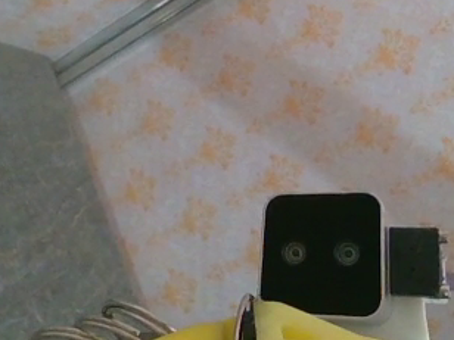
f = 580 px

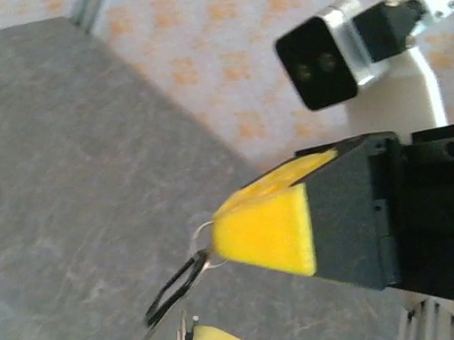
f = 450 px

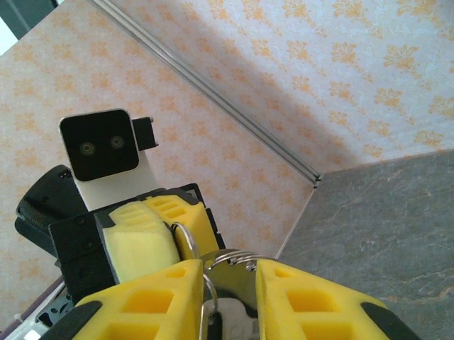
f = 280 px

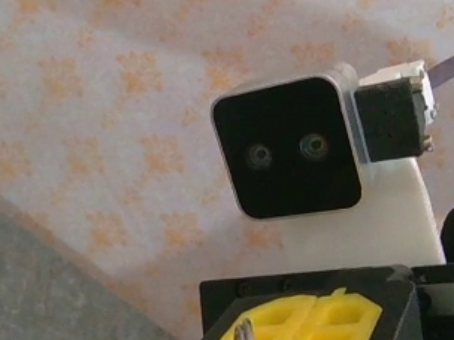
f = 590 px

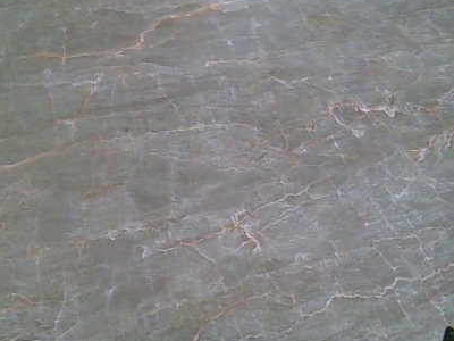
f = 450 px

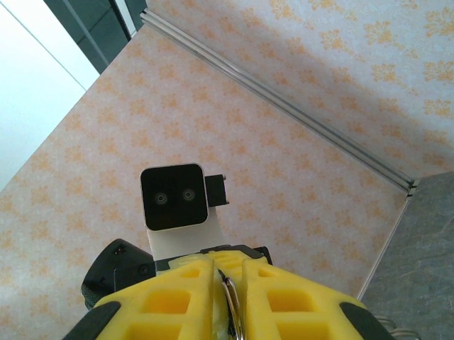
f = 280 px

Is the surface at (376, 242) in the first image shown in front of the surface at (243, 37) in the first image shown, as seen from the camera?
yes
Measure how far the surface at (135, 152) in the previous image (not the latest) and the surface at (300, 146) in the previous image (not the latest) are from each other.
8.5 cm
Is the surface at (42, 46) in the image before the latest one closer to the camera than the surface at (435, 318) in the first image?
yes
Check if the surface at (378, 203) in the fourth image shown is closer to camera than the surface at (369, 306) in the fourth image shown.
no
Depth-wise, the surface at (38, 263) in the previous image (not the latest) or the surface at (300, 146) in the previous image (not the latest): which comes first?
the surface at (38, 263) in the previous image (not the latest)
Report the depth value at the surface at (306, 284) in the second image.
58.8 cm
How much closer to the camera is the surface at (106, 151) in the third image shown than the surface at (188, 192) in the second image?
41.2 cm
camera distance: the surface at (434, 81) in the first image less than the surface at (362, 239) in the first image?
no
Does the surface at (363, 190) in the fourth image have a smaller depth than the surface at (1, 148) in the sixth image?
yes
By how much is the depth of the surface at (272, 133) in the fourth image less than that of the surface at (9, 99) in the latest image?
167.3 cm
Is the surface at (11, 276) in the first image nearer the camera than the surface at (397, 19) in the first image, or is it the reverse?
the surface at (11, 276) in the first image
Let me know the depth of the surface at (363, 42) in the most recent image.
51.7 cm
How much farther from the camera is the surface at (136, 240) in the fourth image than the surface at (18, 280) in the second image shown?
33.0 cm
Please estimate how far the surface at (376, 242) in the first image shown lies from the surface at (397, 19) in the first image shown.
51.7 cm
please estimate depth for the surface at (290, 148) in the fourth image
17.7 cm
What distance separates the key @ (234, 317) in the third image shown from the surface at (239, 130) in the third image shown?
82.7 cm
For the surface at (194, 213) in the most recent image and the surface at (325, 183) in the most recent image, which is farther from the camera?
the surface at (325, 183) in the most recent image
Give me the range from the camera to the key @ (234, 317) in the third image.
10.9 cm
